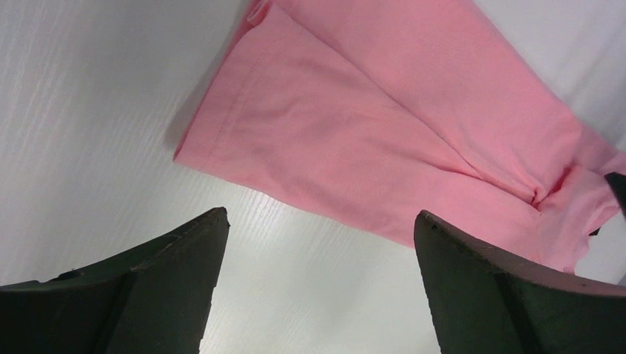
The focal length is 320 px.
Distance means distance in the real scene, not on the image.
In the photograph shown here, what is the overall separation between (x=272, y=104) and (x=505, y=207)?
310mm

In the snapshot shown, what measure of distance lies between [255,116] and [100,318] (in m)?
0.174

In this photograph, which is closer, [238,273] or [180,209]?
[180,209]

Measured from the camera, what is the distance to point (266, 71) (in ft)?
0.706

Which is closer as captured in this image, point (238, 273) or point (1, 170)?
point (1, 170)

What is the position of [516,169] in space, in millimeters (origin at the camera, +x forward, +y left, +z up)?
(356, -229, 8)

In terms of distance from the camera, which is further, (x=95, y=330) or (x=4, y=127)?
(x=4, y=127)

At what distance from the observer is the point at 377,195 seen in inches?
11.62

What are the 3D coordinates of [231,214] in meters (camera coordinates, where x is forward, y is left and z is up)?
(0.248, 0.063, -0.029)

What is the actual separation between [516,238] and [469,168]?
0.162 meters

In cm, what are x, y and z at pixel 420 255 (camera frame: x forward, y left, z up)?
(13.8, -4.6, -3.4)

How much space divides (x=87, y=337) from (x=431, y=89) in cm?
27.4

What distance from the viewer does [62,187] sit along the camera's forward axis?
0.198 m

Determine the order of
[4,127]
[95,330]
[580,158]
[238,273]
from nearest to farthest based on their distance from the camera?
[95,330], [4,127], [238,273], [580,158]

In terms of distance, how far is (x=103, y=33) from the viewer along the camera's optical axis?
0.176 m

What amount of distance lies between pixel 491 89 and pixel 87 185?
1.093 feet

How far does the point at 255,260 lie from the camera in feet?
0.899

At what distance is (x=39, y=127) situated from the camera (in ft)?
0.597

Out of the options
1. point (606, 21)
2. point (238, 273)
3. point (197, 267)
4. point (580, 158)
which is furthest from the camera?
point (580, 158)

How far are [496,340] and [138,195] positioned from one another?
21.5 cm

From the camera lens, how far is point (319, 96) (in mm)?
236

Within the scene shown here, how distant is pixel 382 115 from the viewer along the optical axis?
26.3 cm

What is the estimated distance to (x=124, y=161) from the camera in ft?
0.673
